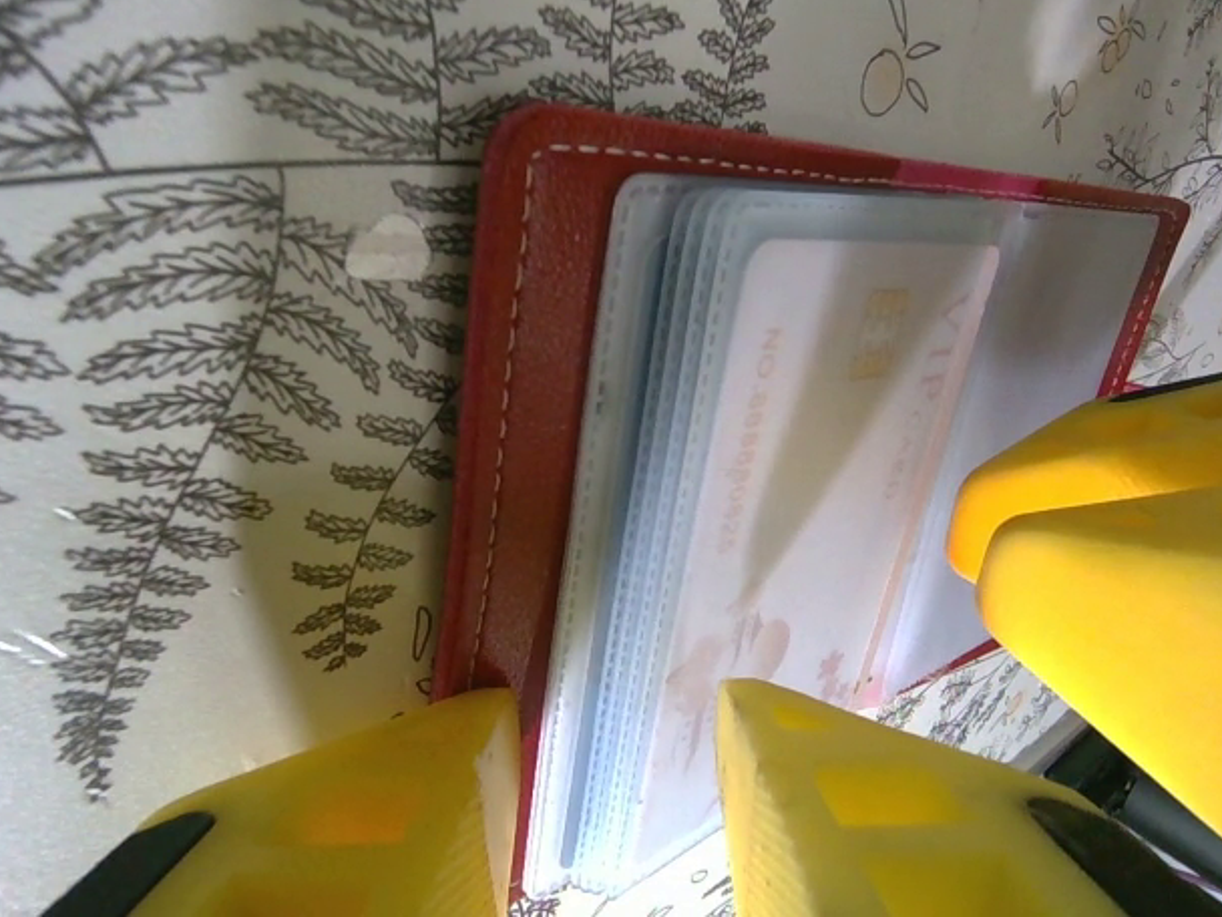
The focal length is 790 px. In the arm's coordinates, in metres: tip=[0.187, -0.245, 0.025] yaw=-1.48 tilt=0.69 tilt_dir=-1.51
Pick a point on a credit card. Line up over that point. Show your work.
Credit card: at (859, 457)
Spot straight below the gripper: (610, 714)
Offset right in the image ~ 0.043 m
Offset up in the image ~ 0.021 m
Image right, in the arm's axes = (cos(yaw), sin(yaw)) = (cos(-1.48), sin(-1.48)) = (0.091, -0.996)
Image up, in the arm's axes = (-sin(yaw), cos(yaw)) = (0.996, 0.091)
Move = offset right * image right + offset up * image up = 0.043 * (0.091, -0.996) + 0.021 * (0.996, 0.091) = (0.025, -0.041) m
Goal = tip + move = (0.187, -0.245) + (0.025, -0.041) = (0.212, -0.286) m
Distance to move = sqrt(0.025**2 + (-0.041)**2) = 0.048 m
Already lined up (within 0.02 m)? 0.048 >= 0.02, so no
